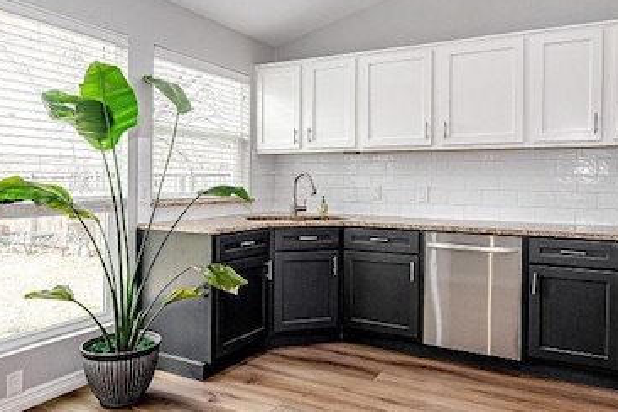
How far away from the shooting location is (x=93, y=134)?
2.61 m

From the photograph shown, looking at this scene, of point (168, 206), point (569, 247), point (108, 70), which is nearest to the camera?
point (108, 70)

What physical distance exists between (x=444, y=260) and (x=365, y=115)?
4.30ft

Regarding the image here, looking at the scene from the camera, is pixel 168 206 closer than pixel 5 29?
No

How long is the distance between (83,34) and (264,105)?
69.2 inches

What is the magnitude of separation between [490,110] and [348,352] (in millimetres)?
1971

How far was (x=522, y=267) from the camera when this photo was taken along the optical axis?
3.32m

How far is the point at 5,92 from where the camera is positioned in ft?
9.10

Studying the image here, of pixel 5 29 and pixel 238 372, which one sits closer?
pixel 5 29

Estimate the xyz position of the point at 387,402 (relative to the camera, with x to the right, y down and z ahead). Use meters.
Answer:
(0.43, 1.07, 2.97)

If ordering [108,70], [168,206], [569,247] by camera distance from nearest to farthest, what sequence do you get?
[108,70]
[569,247]
[168,206]

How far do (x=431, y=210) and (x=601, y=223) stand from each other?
1.20 meters

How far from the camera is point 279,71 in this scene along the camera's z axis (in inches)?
178

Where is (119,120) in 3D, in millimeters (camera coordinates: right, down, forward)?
(-958, -434, 2681)

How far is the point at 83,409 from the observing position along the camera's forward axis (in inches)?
114

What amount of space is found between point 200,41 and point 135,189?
1.30 m

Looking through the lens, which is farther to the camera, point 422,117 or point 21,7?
point 422,117

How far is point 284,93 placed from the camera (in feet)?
14.8

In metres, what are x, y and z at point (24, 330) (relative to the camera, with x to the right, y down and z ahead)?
(-1.56, 0.68, 2.98)

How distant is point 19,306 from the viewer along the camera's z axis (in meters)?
2.95

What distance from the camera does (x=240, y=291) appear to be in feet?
11.8

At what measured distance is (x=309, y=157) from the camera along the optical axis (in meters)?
4.79

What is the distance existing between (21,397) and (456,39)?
364 centimetres
